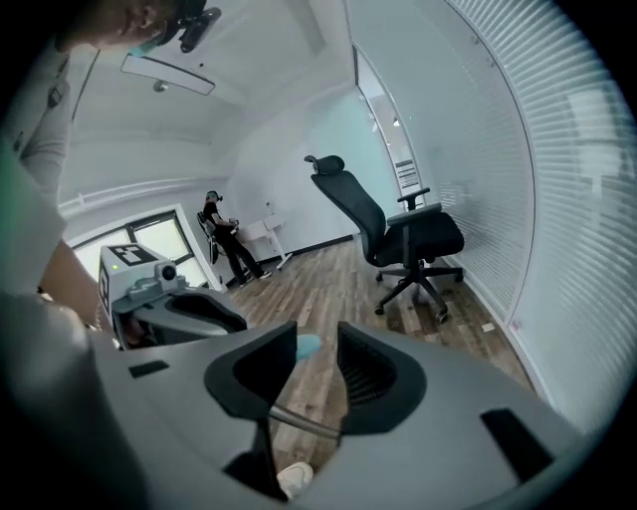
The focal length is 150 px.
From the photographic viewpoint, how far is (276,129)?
206.3 centimetres

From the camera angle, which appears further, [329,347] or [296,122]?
[296,122]

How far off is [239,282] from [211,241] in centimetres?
85.4

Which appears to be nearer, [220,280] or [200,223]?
[200,223]

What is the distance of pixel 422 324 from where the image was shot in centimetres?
72.0

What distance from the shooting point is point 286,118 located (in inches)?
76.95

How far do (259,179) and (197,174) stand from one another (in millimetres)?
1127

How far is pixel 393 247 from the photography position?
775 millimetres

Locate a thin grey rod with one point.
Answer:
[300, 423]

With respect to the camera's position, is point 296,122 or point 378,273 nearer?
point 378,273

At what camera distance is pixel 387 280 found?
122.1cm

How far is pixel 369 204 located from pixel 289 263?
75.40 inches

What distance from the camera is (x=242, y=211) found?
9.079ft

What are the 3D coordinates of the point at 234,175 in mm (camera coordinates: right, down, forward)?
(-1625, -1446, 2523)

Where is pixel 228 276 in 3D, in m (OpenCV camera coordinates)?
(-1.728, 0.492, 2.626)

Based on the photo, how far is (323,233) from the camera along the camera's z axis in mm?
2577

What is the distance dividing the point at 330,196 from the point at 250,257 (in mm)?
2058

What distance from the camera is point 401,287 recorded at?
907 mm
